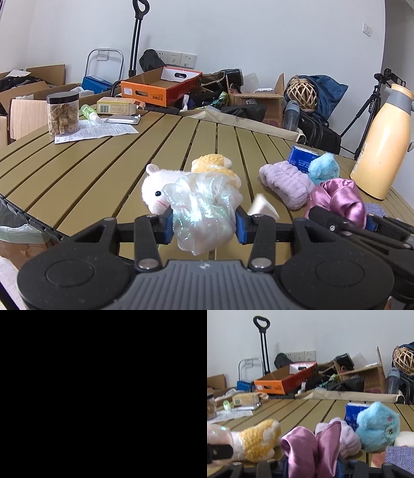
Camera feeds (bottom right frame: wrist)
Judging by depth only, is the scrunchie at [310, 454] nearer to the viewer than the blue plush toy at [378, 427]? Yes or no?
yes
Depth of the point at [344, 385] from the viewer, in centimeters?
67.0 cm
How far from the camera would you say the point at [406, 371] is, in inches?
34.3 in
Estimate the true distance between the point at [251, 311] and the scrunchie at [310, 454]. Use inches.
61.3 in
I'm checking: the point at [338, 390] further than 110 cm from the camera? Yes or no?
no
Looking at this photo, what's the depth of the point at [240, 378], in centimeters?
145.8 cm
